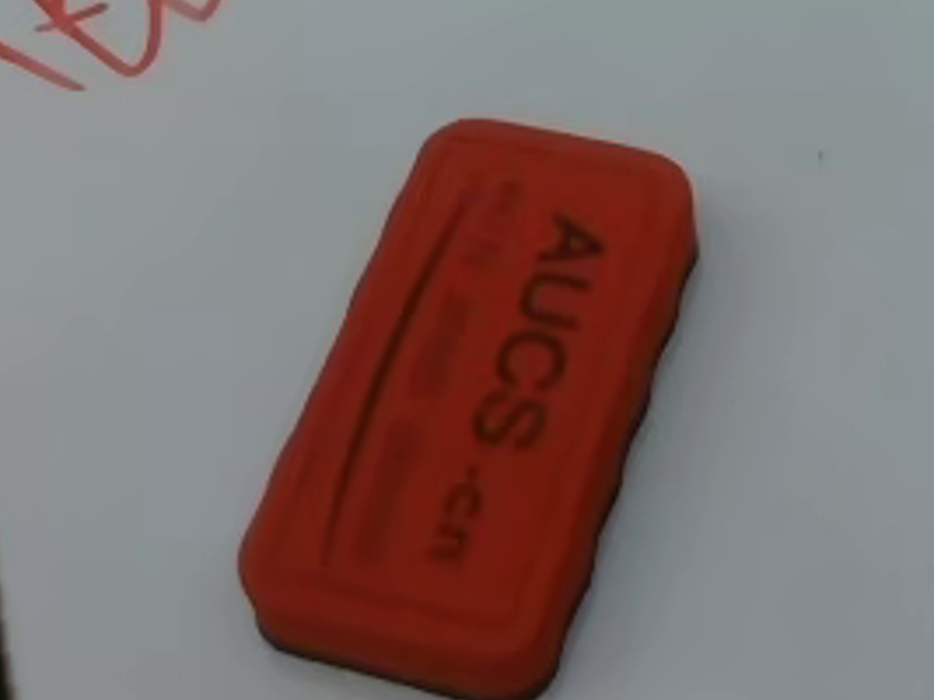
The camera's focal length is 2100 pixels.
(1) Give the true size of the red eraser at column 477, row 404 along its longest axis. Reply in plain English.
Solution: Along its longest axis, the red eraser at column 477, row 404 measures 11.2 cm.
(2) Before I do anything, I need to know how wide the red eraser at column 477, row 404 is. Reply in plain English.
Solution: The real width of the red eraser at column 477, row 404 is roughly 5.9 cm.
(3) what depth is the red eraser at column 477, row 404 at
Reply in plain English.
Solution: Measured from the camera, the red eraser at column 477, row 404 is 38.9 cm away.
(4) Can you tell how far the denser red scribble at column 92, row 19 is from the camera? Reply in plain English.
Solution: The camera is separated from the denser red scribble at column 92, row 19 by 48.3 cm.
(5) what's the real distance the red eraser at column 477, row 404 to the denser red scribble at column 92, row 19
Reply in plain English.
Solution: The distance from the red eraser at column 477, row 404 to the denser red scribble at column 92, row 19 is 15.3 cm.
